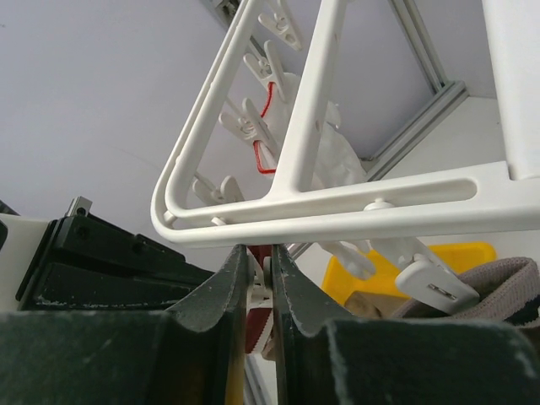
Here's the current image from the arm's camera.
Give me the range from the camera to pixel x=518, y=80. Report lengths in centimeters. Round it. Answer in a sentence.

In this image, the depth of pixel x=518, y=80 is roughly 10 centimeters.

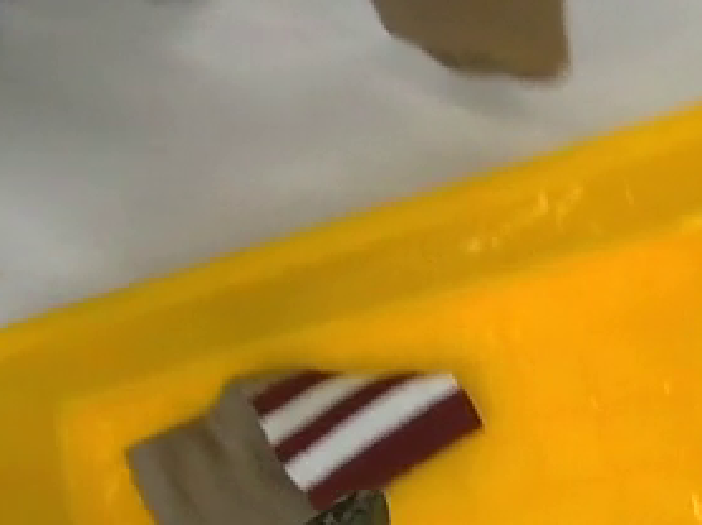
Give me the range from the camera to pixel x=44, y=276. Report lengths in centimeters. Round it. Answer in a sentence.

In this image, the depth of pixel x=44, y=276 is roughly 44 centimeters.

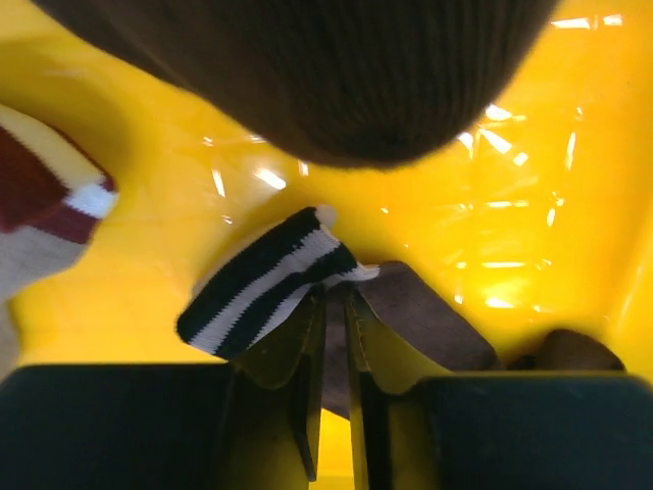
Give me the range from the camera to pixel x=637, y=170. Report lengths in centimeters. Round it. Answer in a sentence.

In this image, the depth of pixel x=637, y=170 is roughly 12 centimeters.

